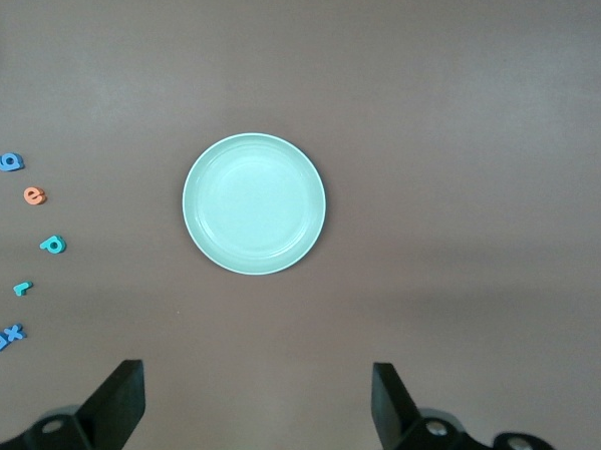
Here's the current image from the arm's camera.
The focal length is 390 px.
Gripper pointing at the blue plate at column 252, row 193 with under 4 centimetres of offset from its axis? (yes/no) Answer: no
How far does the arm still need to advance before the fingertips are even with the blue plate at column 252, row 193? Answer: 40.3 centimetres more.
